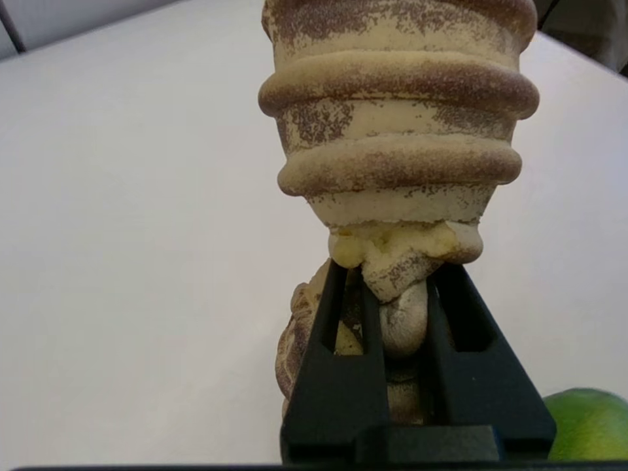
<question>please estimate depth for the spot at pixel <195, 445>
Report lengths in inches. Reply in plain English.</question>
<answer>Approximately 6.9 inches.</answer>
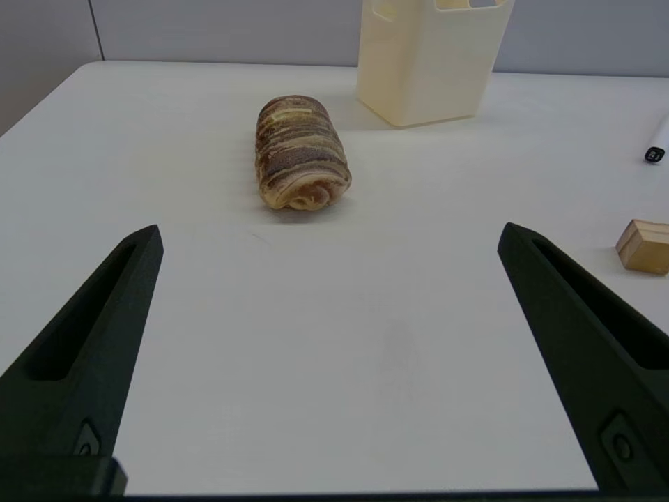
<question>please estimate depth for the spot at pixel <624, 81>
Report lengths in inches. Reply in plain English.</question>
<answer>Approximately 23.9 inches.</answer>
